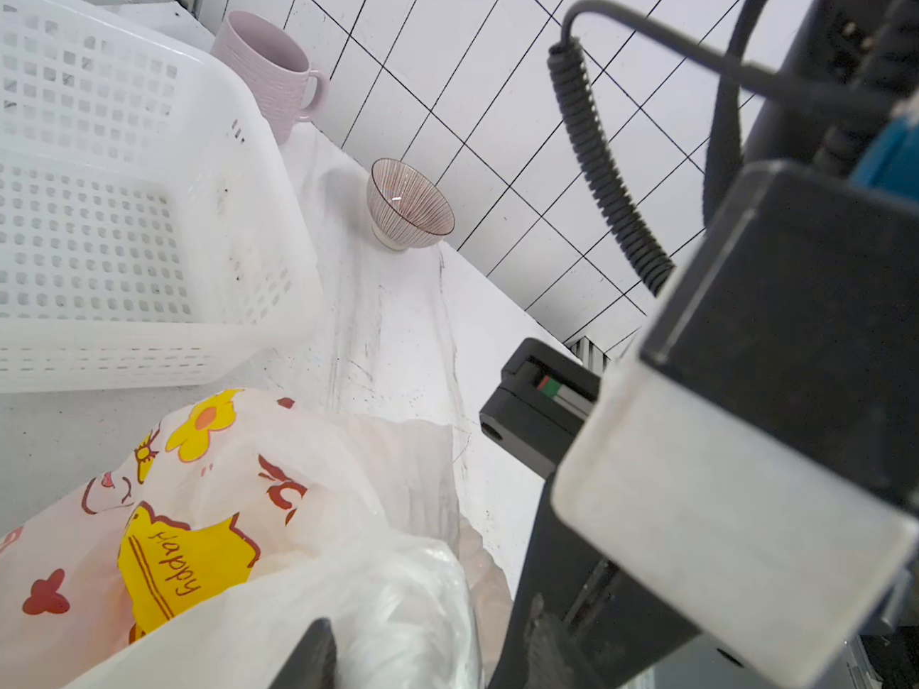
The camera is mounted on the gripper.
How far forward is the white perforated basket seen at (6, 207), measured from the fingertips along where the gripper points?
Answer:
277 millimeters
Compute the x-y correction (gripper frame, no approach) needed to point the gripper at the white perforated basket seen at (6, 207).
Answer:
left 282 millimeters, up 30 millimeters
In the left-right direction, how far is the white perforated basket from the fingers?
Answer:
left 282 millimeters
